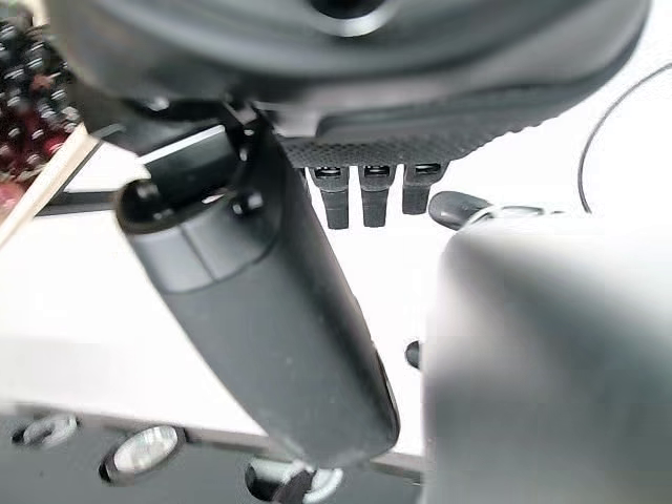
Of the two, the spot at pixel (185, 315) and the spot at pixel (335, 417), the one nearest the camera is the spot at pixel (185, 315).
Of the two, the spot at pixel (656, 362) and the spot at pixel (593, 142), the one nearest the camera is the spot at pixel (656, 362).
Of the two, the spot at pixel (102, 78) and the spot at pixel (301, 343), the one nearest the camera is the spot at pixel (102, 78).
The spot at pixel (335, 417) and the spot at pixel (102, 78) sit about 9 centimeters from each other.
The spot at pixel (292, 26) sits 4 centimeters from the camera.
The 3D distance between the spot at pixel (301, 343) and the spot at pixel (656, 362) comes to 13 centimeters.
